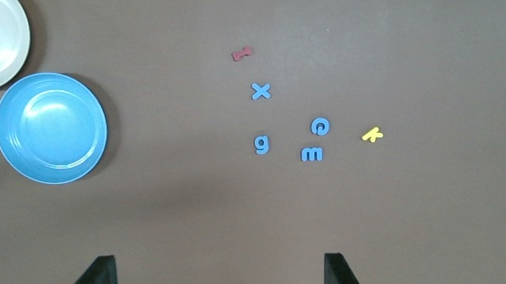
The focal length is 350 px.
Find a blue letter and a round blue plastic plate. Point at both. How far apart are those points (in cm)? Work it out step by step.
Blue letter: pixel (262, 141), depth ≈ 63.7 cm
Round blue plastic plate: pixel (49, 123), depth ≈ 62.8 cm
Difference across the image ≈ 38.4 cm
Depth difference = 63.7 − 62.8 = 0.9 cm
Straight-line distance = √(difference across the image² + depth difference²) = √(38.4² + 0.9²) = 38.4 cm
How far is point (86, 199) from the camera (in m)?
0.654
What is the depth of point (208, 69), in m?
0.622
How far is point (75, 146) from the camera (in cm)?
63.2
